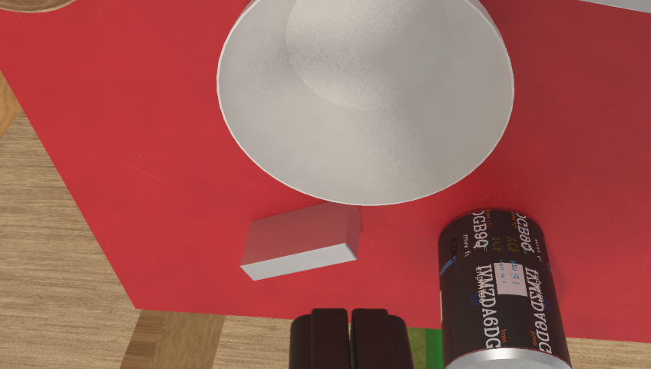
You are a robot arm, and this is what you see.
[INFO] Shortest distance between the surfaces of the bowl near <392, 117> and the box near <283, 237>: 0.056 m
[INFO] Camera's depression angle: 43°
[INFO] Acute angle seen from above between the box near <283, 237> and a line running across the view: 26°
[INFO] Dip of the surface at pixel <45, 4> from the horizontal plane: 84°
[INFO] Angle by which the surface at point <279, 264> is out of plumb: 90°
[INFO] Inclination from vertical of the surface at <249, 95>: 22°
